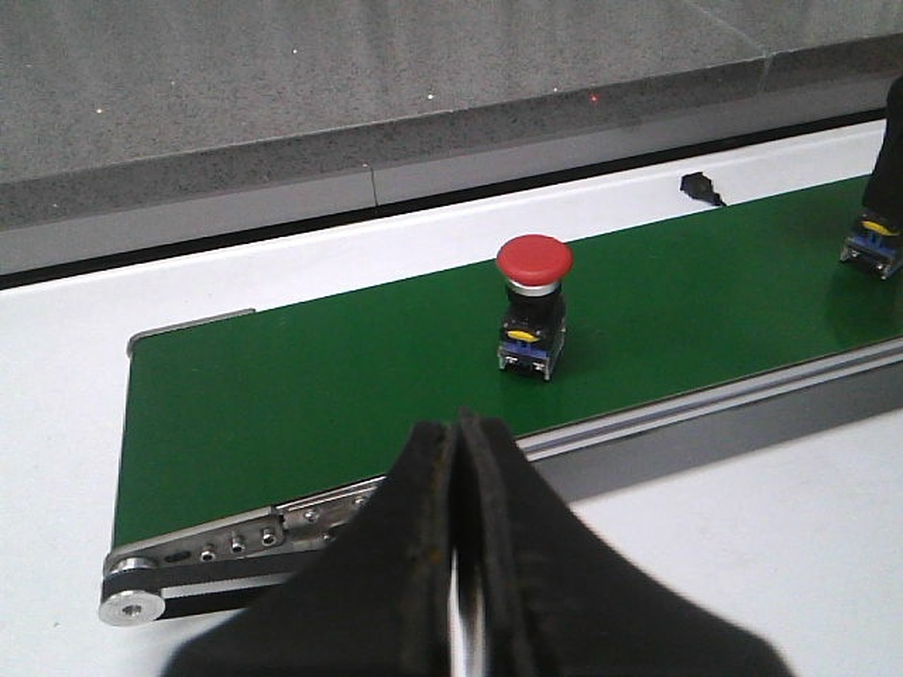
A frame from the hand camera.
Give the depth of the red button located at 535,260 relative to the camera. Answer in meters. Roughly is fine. Close to 0.33 m.
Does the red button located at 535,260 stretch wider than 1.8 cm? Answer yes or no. yes
